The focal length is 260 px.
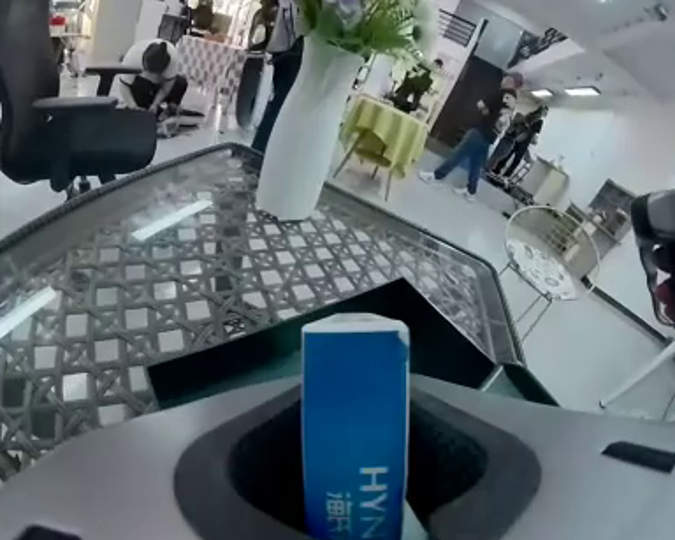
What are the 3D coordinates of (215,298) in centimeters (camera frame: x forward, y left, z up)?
(26.1, 12.4, -3.0)

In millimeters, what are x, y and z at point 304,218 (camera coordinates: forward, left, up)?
(414, 52, 80)

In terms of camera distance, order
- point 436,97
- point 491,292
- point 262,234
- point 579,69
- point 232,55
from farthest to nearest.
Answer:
point 436,97, point 579,69, point 232,55, point 491,292, point 262,234

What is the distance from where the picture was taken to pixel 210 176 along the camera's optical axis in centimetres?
40.4

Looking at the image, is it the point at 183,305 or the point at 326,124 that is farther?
the point at 326,124

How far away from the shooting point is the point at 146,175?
34.2cm

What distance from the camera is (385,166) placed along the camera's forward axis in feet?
6.365

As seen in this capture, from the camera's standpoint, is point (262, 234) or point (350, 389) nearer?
point (350, 389)

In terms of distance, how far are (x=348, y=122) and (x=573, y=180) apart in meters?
4.154

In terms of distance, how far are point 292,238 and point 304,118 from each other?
0.529ft

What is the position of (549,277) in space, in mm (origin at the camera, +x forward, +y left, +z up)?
(1070, -1027, -55)

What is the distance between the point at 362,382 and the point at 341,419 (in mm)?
13

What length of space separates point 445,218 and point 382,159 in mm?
939

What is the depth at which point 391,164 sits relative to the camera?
1.907 metres

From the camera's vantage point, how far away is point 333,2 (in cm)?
17.7

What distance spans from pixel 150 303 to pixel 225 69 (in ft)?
7.853

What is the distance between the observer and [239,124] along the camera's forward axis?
2328mm

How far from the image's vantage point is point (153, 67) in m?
1.522

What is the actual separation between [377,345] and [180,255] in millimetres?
282

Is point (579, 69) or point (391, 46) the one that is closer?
point (391, 46)

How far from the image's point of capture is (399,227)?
1.618ft

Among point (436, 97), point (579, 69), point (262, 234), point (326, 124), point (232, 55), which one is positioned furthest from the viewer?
point (436, 97)

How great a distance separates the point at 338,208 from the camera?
47.3cm
